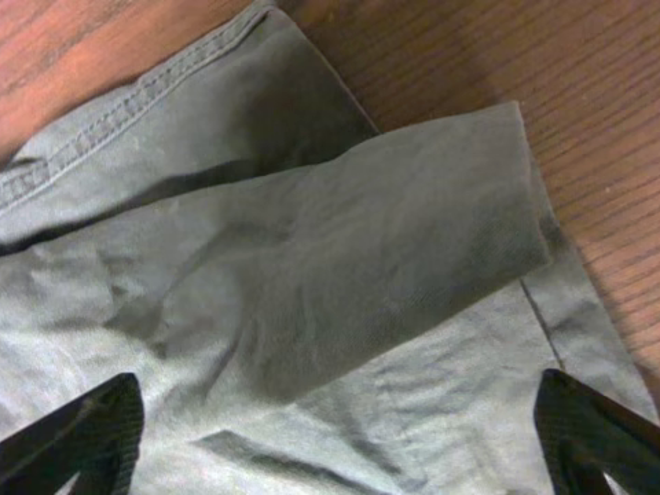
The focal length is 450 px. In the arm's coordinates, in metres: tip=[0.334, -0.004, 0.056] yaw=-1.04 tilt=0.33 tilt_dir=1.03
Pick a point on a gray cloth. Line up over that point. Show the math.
Gray cloth: pixel (337, 303)
Going straight down, the gripper lands at: (363, 324)
Gap right in the picture: about -0.009 m
Gap up in the picture: about 0.006 m
Picture right, in the arm's axes = (cos(yaw), sin(yaw)) = (cos(-1.04), sin(-1.04)) = (0.506, -0.862)
Picture up, in the arm's axes = (-sin(yaw), cos(yaw)) = (0.862, 0.506)
Move = gap right * picture right + gap up * picture up = -0.009 * (0.506, -0.862) + 0.006 * (0.862, 0.506) = (0.001, 0.011) m
Target = tip + move = (0.334, -0.004) + (0.001, 0.011) = (0.335, 0.007) m
Length of the move = sqrt(0.001^2 + 0.011^2) = 0.011 m
Lined up to begin with (within 0.02 m)? 0.011 < 0.02, so yes
